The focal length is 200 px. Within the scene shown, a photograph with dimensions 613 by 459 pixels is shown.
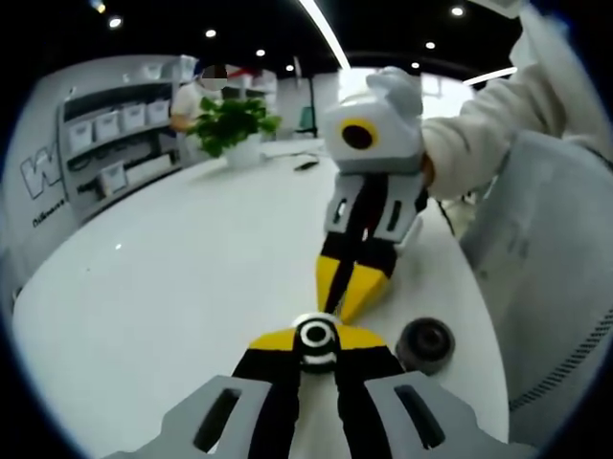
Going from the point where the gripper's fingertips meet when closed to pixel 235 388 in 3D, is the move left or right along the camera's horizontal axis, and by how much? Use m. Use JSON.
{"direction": "left", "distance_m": 0.029}

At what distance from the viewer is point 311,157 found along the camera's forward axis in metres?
0.795

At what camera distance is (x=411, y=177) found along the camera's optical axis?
143 millimetres

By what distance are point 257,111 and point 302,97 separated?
4.623m

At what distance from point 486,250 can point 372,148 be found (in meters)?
0.202

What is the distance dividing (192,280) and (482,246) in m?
0.352

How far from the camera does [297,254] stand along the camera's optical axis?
22.8 cm

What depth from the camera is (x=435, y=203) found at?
0.339 meters

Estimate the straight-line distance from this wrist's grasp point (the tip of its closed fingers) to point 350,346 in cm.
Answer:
3.3

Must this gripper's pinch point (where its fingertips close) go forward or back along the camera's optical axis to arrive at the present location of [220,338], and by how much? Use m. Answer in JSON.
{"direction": "forward", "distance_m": 0.019}

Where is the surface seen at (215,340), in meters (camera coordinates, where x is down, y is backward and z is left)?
(0.084, -0.131, 0.077)

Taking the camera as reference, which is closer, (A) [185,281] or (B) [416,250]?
(A) [185,281]

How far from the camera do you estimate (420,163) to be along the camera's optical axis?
5.59 inches

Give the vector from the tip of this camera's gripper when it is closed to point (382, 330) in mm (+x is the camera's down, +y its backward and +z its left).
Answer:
(15, -20, -50)

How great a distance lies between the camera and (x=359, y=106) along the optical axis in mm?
114

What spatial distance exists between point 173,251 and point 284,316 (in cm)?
20.5

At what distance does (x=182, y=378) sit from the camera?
0.098m

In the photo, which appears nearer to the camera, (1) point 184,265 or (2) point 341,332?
(2) point 341,332

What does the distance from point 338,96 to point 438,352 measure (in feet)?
17.897

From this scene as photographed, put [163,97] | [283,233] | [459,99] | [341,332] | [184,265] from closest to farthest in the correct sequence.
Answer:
[341,332] → [184,265] → [283,233] → [163,97] → [459,99]

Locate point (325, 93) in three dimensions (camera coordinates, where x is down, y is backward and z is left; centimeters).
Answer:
(-358.0, -426.6, -32.1)

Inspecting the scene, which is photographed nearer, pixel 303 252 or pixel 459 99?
pixel 303 252

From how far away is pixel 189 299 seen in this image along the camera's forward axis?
168 millimetres

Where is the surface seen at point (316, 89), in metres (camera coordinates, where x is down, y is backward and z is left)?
(-3.725, -4.277, -0.104)

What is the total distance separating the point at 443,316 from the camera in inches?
5.37

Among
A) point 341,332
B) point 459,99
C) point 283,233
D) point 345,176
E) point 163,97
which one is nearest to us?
point 341,332

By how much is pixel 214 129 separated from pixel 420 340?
77.6cm
